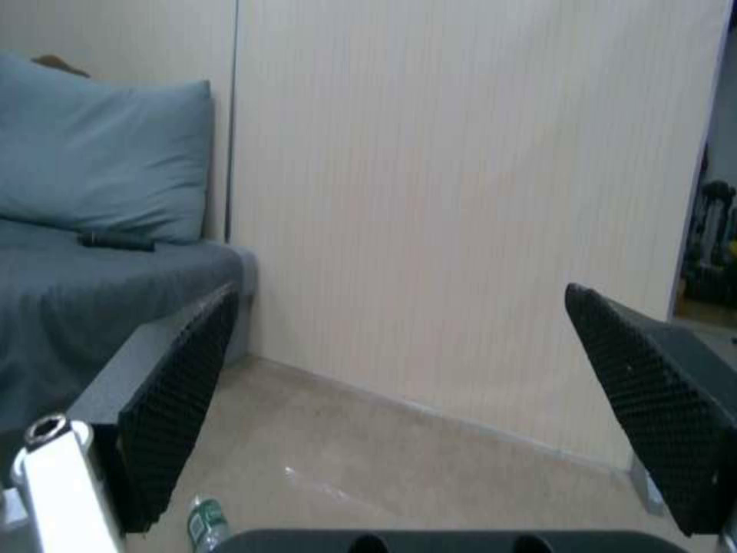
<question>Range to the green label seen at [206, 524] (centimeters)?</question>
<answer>Approximately 60.2 centimeters.</answer>
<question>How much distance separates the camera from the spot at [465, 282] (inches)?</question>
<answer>That's 42.2 inches.</answer>
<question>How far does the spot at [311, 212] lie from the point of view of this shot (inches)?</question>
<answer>Roughly 46.8 inches from the viewpoint.</answer>
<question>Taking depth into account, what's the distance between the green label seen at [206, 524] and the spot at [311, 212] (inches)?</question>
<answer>My estimate is 29.4 inches.</answer>
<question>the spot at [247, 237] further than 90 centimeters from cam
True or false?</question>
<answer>true</answer>
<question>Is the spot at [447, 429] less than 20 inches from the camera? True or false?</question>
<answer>false</answer>
